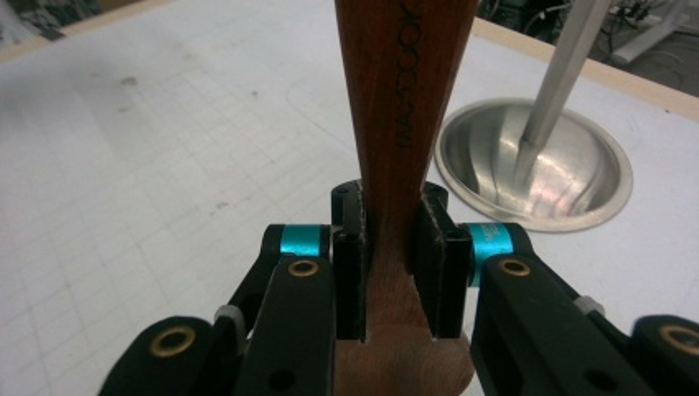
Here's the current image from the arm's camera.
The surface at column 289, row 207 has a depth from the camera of 271 millimetres.
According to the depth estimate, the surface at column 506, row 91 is 343 millimetres from the camera.
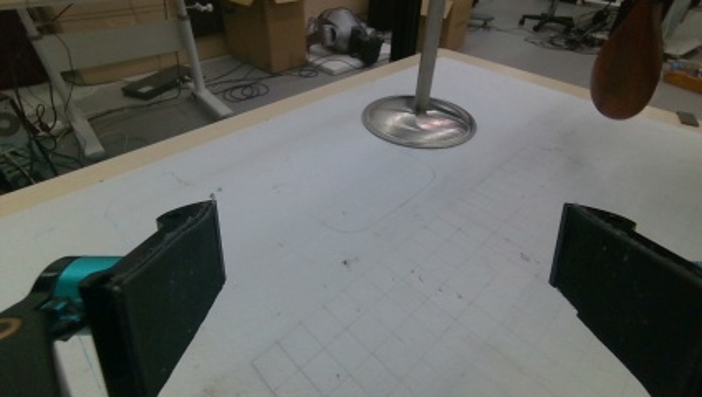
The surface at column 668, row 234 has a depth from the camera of 322 millimetres.
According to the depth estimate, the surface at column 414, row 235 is 313 millimetres from the camera.
